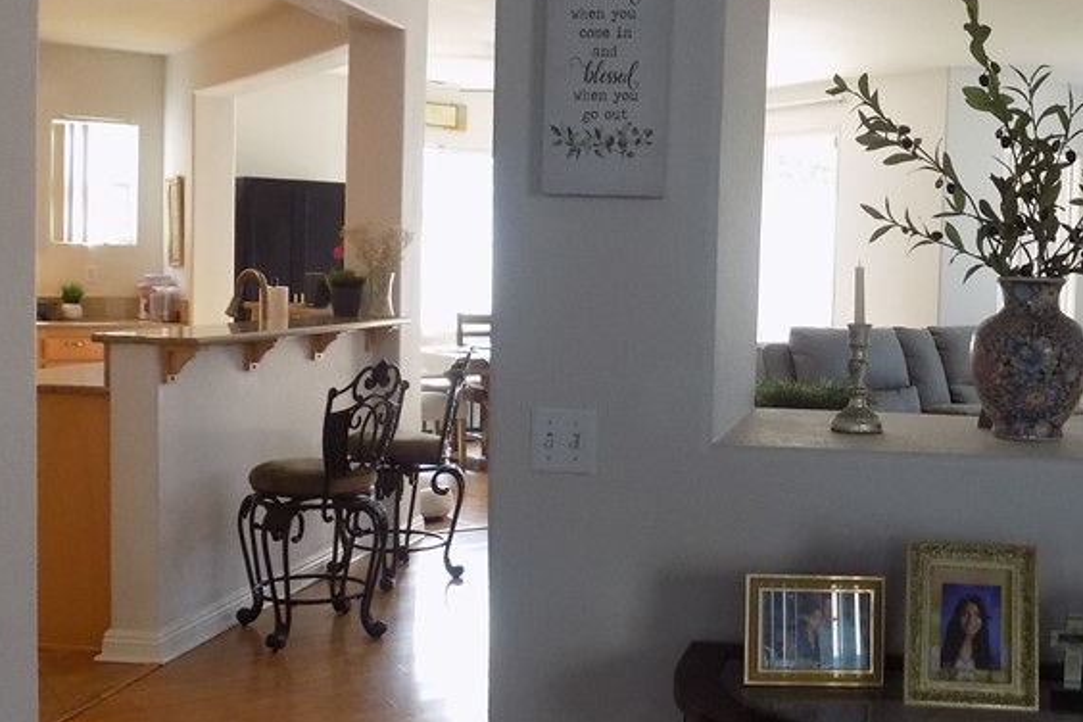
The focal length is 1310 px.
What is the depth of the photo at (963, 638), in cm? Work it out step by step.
Edges: (972, 543), (972, 709)
True span ≈ 24.7 cm
Span in pixels = 709 − 543 = 166 px
Depth = focal length × true span / span in pixels = 1310 × 24.7 / 166 = 194.9 cm
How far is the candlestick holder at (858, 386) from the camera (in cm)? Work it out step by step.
Edges: (856, 322), (856, 436)
True span ≈ 21.3 cm
Span in pixels = 436 − 322 = 114 px
Depth = focal length × true span / span in pixels = 1310 × 21.3 / 114 = 244.8 cm
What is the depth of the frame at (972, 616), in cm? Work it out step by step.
Edges: (971, 543), (971, 709)
True span ≈ 24.6 cm
Span in pixels = 709 − 543 = 166 px
Depth = focal length × true span / span in pixels = 1310 × 24.6 / 166 = 194.1 cm
